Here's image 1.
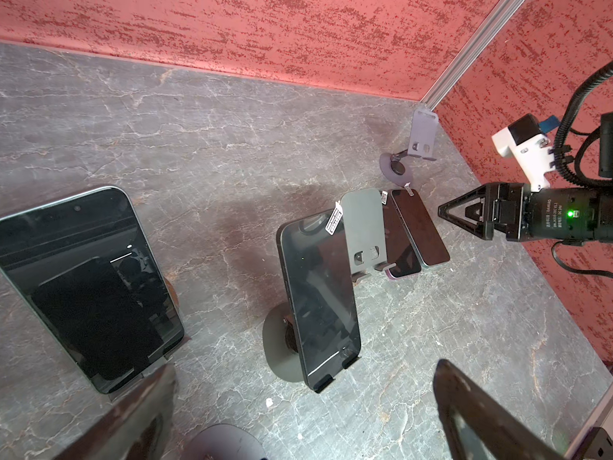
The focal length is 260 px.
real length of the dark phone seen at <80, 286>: 144 millimetres
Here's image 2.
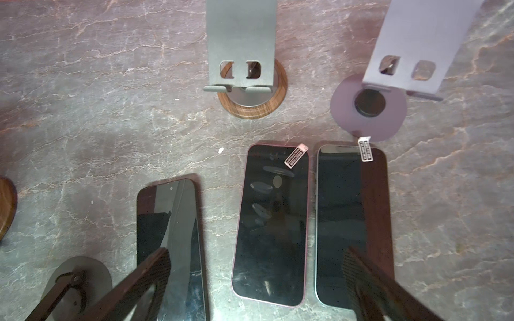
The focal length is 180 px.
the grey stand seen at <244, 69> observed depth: 181 millimetres
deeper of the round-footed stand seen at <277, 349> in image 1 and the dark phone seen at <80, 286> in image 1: the round-footed stand
